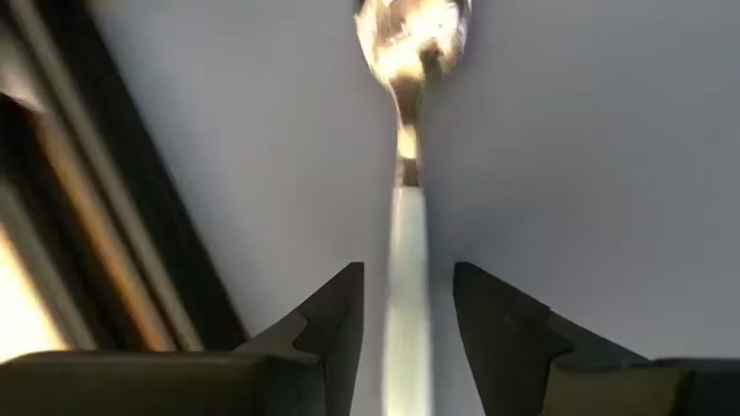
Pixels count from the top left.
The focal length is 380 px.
<question>How far above or below the gripper's pointing line does the shiny silver spoon at (407, 138) sit in the in-hand camera?
Options: up 40 millimeters | down 40 millimeters</question>
<answer>up 40 millimeters</answer>
<question>Please report the left/right offset of the shiny silver spoon at (407, 138) from the gripper.</question>
<answer>left 1 millimeter</answer>
<question>How far from the camera would you say the shiny silver spoon at (407, 138) is?
Options: 52 millimeters | 192 millimeters | 100 millimeters</question>
<answer>100 millimeters</answer>
